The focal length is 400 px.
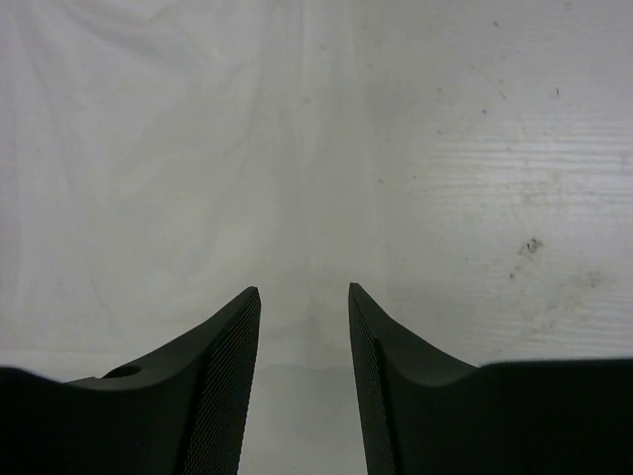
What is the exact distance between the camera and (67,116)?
31.1 cm

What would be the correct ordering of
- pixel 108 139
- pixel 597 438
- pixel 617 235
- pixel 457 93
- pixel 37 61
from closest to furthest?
pixel 597 438, pixel 617 235, pixel 457 93, pixel 108 139, pixel 37 61

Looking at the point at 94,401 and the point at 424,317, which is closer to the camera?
the point at 94,401

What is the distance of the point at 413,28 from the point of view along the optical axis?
0.225 metres

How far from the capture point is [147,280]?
0.927ft

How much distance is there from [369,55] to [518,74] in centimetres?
8.2

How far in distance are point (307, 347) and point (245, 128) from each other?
14.5cm

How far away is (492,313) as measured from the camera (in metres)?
0.209

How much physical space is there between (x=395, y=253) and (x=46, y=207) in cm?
28.0

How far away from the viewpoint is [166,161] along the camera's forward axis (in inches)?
10.99

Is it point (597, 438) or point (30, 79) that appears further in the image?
point (30, 79)

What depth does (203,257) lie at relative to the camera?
26.7cm

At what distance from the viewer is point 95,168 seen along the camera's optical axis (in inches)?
11.83

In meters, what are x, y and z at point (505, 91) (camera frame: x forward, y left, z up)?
(0.209, -0.100, 0.077)

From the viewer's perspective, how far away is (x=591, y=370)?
0.033m

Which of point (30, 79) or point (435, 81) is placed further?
point (30, 79)

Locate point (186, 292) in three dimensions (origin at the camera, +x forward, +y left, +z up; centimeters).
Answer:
(27.2, 8.9, -3.8)

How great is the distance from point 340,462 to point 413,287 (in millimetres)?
114

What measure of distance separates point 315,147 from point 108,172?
164 mm

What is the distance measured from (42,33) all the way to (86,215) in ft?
0.516

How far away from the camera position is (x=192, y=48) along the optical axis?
0.899 feet

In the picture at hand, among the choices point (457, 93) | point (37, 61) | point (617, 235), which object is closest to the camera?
point (617, 235)

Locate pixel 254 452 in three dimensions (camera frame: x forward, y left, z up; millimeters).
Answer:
(253, 40, -139)
